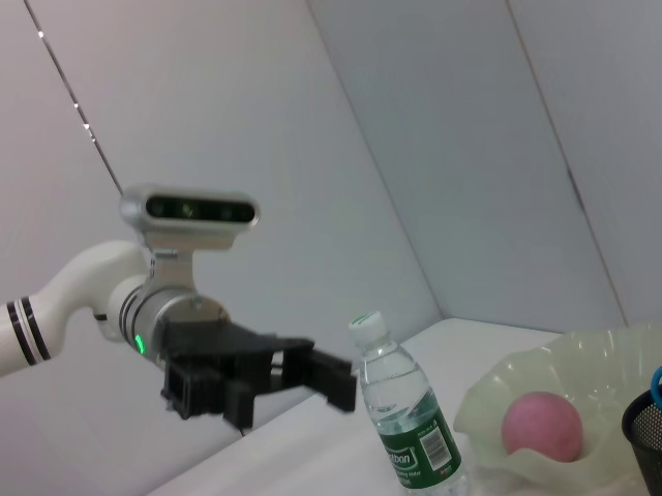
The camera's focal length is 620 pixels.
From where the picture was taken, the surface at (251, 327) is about 36.9 inches away.
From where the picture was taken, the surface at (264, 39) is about 37.4 inches away.
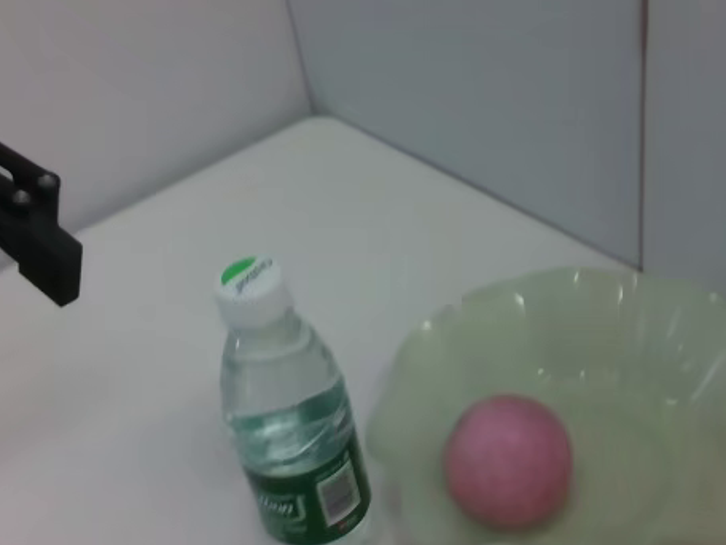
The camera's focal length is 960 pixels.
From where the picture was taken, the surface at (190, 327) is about 27.1 inches away.
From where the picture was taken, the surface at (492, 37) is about 25.7 inches away.
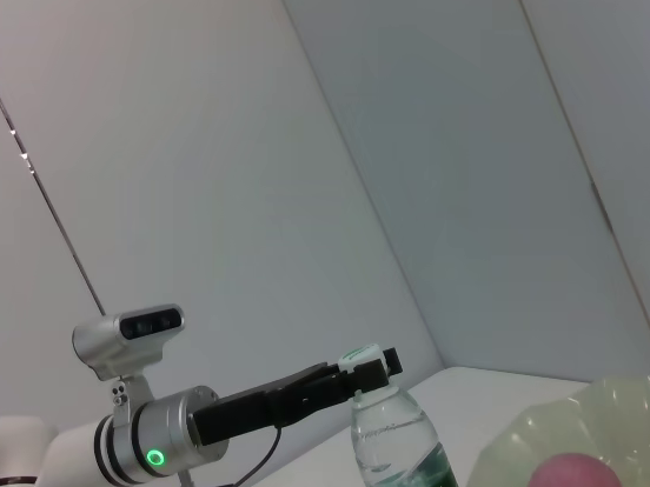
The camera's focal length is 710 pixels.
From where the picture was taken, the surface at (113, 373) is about 21.1 inches away.
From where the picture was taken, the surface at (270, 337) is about 36.0 inches away.
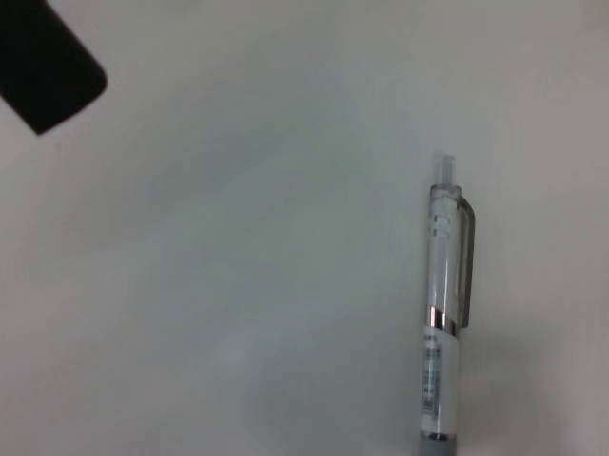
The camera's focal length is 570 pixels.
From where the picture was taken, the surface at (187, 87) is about 8.9 inches away.
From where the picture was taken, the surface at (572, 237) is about 7.8 inches away.
